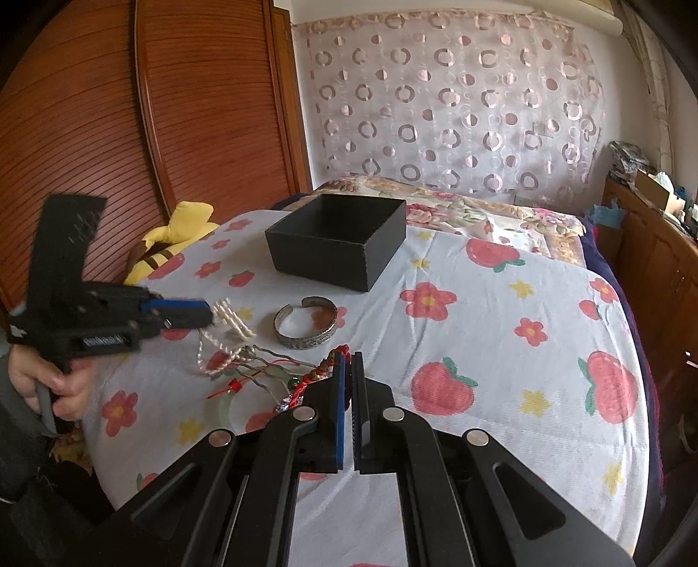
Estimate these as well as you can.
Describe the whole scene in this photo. A bed covered with a white sheet printed with red fruit, red flowers and yellow flowers holds an open black box, a metal bangle and a tangle of beaded and corded jewelry. Black gripper jaws reach in from the bottom, and a hand at the left holds another black gripper-like device. Behind the bed are a curtain with ring and dot patterns, a reddish-brown wooden wardrobe on the left and a wooden cabinet with clutter on the right.
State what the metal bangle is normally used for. It is normally worn around the wrist as jewelry.
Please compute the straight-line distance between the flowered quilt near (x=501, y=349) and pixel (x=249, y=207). 1.186 meters
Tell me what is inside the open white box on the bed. The box is black, and no contents are visible.
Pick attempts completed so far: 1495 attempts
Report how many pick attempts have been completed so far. So far, 1495 pick attempts have been completed.
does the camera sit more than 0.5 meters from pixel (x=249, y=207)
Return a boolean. True
